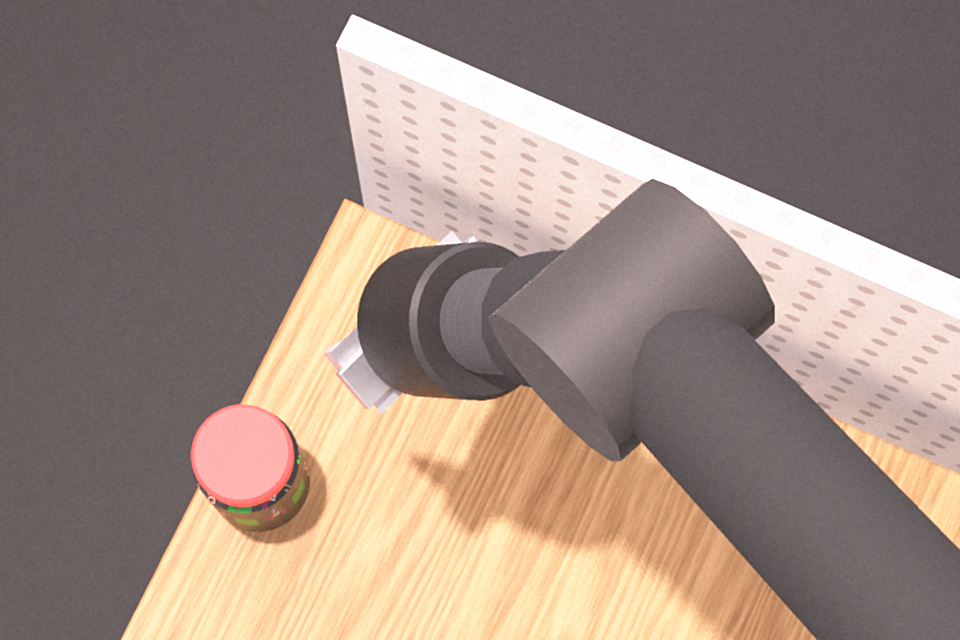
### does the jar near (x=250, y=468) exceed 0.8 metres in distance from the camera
Yep

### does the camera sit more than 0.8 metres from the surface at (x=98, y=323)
Yep

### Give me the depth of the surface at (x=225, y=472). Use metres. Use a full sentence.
Looking through the camera, the surface at (x=225, y=472) is about 1.041 metres away.

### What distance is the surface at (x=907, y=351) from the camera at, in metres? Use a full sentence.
The camera is separated from the surface at (x=907, y=351) by 1.088 metres.

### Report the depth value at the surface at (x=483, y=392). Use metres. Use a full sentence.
The range from the camera to the surface at (x=483, y=392) is 0.841 metres.

